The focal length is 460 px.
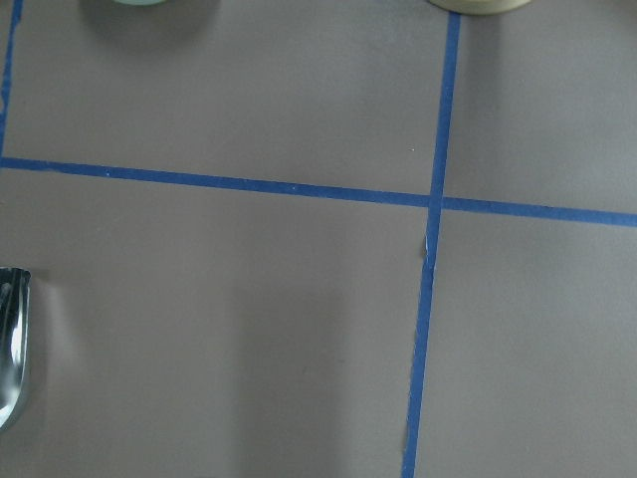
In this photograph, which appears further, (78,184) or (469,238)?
(78,184)

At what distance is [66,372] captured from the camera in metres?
0.411

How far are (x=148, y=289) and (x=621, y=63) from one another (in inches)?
17.14

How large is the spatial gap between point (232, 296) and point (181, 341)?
0.060m

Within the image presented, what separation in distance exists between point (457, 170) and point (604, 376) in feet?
0.650

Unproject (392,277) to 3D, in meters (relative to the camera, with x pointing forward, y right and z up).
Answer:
(0.381, 0.060, -0.033)

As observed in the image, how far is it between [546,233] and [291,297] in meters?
0.214

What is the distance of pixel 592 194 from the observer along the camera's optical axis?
0.366 m

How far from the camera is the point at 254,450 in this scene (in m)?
0.387

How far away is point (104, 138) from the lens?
0.416m

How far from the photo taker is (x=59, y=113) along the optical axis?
42.2 centimetres

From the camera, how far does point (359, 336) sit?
1.252ft

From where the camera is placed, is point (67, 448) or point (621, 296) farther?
point (67, 448)

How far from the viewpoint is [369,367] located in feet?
1.246

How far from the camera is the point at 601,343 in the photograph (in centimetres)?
36.0

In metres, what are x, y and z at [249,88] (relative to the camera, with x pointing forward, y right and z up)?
(0.402, -0.061, 0.130)

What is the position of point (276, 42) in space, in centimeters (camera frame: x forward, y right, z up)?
(40.1, -3.8, 17.0)

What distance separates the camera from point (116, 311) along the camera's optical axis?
1.337 feet

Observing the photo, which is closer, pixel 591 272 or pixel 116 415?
pixel 591 272

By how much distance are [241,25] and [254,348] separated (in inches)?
11.08

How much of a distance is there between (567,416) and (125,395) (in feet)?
1.204
